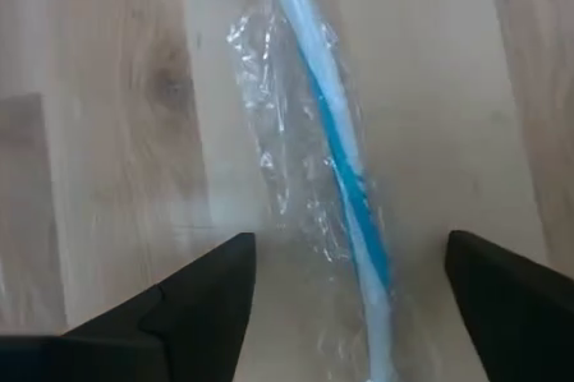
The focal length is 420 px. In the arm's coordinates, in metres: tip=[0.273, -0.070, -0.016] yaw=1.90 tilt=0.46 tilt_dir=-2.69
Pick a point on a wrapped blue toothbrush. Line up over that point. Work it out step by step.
Wrapped blue toothbrush: at (336, 179)
Spot straight below the gripper: (358, 242)
Gap right in the image ≈ -0.006 m
Gap up in the image ≈ 0.017 m
Image right, in the arm's axes = (cos(yaw), sin(yaw)) = (cos(1.90), sin(1.90)) = (-0.323, 0.946)
Image up, in the arm's axes = (-sin(yaw), cos(yaw)) = (-0.946, -0.323)
Move = gap right × image right + gap up × image up = -0.006 × (-0.323, 0.946) + 0.017 × (-0.946, -0.323) = (-0.014, -0.011) m
Goal = tip + move = (0.273, -0.070) + (-0.014, -0.011) = (0.259, -0.081) m
Distance to move = √((-0.014)² + (-0.011)²) = 0.018 m
Lined up before the move (within 0.02 m)? 0.018 < 0.02, so yes
